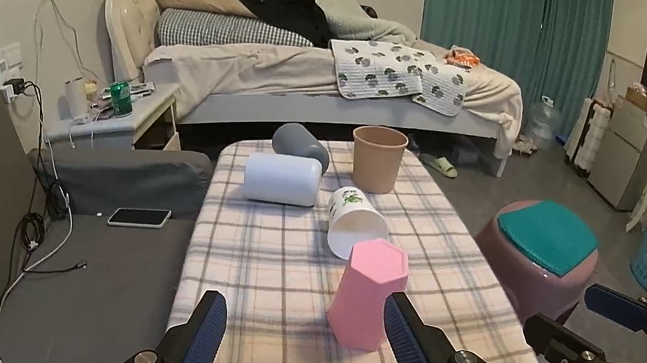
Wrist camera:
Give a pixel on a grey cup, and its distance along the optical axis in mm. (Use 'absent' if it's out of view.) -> (300,145), 498 millimeters
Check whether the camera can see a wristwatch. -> Nope.
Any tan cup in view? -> Yep.
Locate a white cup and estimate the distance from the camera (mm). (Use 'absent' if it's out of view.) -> (282,178), 433 millimeters
